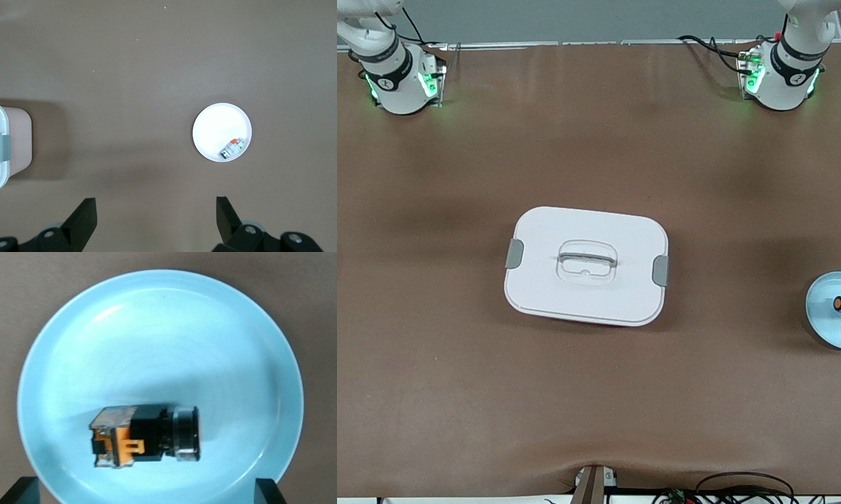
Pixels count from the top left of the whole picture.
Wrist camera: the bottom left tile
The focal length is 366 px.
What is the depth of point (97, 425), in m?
0.221
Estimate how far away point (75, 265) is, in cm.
23.5
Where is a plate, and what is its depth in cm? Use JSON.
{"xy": [147, 318], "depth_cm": 23.6}
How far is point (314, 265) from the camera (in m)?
0.238
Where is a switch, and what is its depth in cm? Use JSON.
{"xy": [145, 436], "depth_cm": 21.8}
